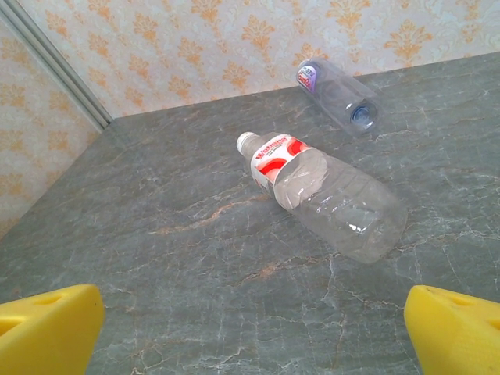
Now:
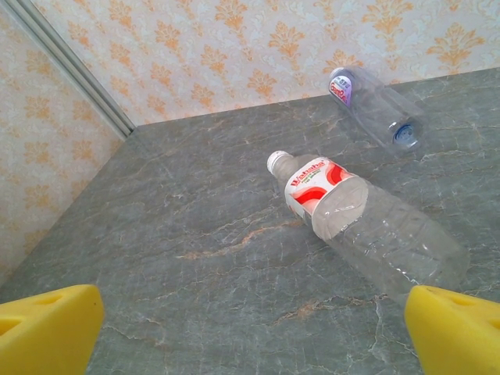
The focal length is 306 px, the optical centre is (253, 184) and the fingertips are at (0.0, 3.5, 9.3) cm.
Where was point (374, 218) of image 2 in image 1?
[326, 181]
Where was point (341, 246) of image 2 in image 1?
[298, 209]
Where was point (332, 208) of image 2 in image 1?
[291, 175]
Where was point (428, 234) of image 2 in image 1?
[371, 191]
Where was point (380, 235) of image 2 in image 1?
[331, 194]
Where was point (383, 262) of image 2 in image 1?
[332, 216]
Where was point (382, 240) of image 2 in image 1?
[332, 197]
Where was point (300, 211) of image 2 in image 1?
[264, 181]
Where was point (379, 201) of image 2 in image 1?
[331, 167]
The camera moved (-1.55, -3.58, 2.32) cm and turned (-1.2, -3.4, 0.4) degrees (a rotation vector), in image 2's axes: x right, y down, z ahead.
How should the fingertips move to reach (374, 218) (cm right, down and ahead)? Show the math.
In image 1: (326, 181)
Lens distortion: small
Corrected for the turn = (326, 181) rotated by (1.2, 3.4, -0.4) degrees = (345, 174)
Shift in y = 174 - 218 = -44 px
Pixels from centre = 174 - 184 = -10 px
Depth = (focal length × move down - pixels from centre × move ahead) / shift = (306 × (-3.58) - (-10) × 2.32) / (-44) = (-1095.48 - (-23.2)) / (-44) = -1072.28 / (-44) = 24.4 cm
Right of the camera = (x - centre x) × depth / focal length = (374 - 253) × 24.4 / 306 = 9.6 cm
Down from the camera = (y - centre y) × depth / focal length = (218 - 184) × 24.4 / 306 = 2.7 cm
Offset = (right, down, depth) - fingertips = (9.6, 2.7, 24.4) - (0.0, 3.5, 9.3) = (9.6, -0.8, 15.1) cm
If I closed now, would that point be between the fingertips? no
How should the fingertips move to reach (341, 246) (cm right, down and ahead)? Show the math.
In image 1: (298, 209)
Lens distortion: small
Corrected for the turn = (298, 209) rotated by (1.2, 3.4, -0.4) degrees = (317, 202)
Shift in y = 202 - 246 = -44 px
Pixels from centre = 202 - 184 = 18 px
Depth = (focal length × move down - pixels from centre × move ahead) / shift = (306 × (-3.58) - 18 × 2.32) / (-44) = (-1095.48 - 41.76) / (-44) = -1137.24 / (-44) = 25.8 cm
Right of the camera = (x - centre x) × depth / focal length = (341 - 253) × 25.8 / 306 = 7.4 cm
Down from the camera = (y - centre y) × depth / focal length = (246 - 184) × 25.8 / 306 = 5.2 cm
Offset = (right, down, depth) - fingertips = (7.4, 5.2, 25.8) - (0.0, 3.5, 9.3) = (7.4, 1.7, 16.5) cm
If I closed now, would that point be between the fingertips? no
